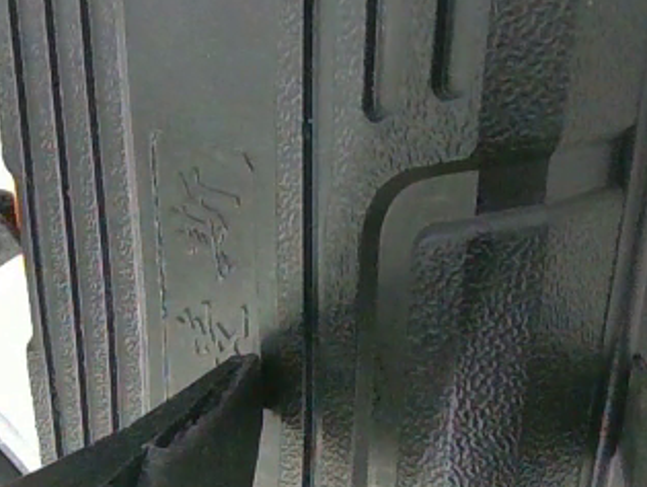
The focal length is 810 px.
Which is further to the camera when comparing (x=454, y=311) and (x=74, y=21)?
(x=74, y=21)

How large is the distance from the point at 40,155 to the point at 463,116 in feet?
0.363

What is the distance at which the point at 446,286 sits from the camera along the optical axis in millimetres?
110

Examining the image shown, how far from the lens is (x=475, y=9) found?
99 mm

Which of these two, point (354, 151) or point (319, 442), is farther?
point (319, 442)

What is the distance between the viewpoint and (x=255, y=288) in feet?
0.470

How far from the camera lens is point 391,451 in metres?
0.125

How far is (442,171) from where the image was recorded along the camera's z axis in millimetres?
107

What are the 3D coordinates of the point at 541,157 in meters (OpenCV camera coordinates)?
(0.028, -0.011, 0.102)

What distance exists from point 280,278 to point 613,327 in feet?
0.181

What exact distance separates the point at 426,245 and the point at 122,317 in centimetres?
8.7

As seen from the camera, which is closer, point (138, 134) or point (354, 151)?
point (354, 151)

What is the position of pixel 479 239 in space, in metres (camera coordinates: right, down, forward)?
(0.021, -0.001, 0.105)

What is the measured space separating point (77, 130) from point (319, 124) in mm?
68

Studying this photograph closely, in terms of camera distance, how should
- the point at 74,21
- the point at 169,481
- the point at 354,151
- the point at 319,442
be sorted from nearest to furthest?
1. the point at 169,481
2. the point at 354,151
3. the point at 319,442
4. the point at 74,21

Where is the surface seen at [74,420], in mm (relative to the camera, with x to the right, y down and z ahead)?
(-59, 43, 204)

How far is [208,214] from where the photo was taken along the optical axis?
0.148m

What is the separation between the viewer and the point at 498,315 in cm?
10.8

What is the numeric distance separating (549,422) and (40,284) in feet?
0.419

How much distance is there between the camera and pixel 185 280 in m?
0.158

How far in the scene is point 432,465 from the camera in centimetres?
11.9

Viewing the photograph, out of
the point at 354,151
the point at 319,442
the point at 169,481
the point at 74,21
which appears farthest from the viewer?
the point at 74,21
